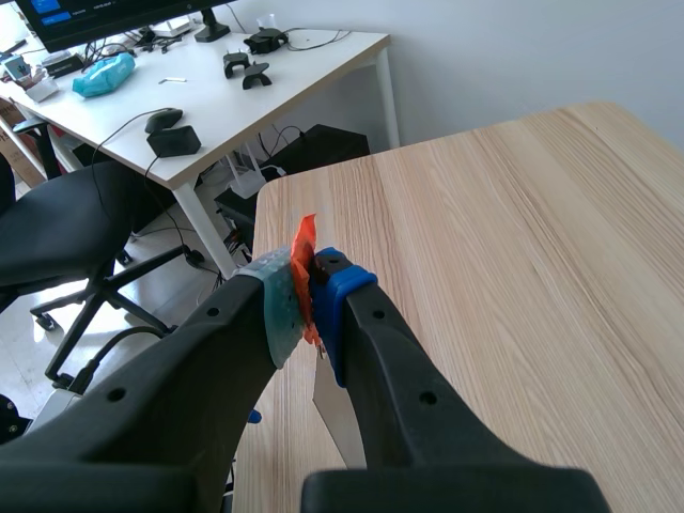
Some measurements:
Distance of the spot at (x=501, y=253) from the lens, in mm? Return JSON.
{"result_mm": 498}
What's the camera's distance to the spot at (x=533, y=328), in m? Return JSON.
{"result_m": 0.421}
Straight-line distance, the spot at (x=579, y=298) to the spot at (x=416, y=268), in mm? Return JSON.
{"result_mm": 180}
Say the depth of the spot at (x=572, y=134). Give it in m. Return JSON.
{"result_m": 0.624}
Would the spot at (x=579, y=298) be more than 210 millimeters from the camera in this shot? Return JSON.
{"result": true}
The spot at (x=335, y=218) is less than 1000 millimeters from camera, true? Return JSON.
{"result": true}
